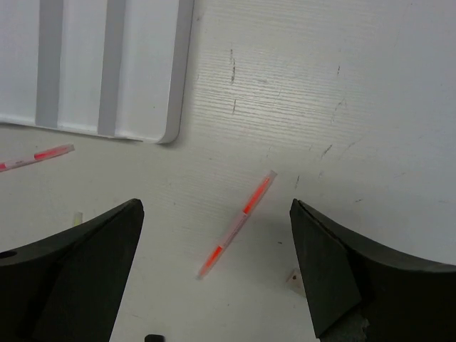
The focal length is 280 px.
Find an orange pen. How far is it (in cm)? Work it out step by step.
Position in the image: (236, 224)
Edge pixels: (198, 278), (274, 172)
Size in pixels = √((274 − 198)² + (278 − 172)²) = 130 px
Physical size ≈ 15.3 cm
Distance from the camera = focal length × physical size / size in pixels = 280 × 15.3 / 130 = 33.0 cm
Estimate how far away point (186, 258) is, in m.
0.33
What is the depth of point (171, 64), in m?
0.30
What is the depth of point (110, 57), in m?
0.32
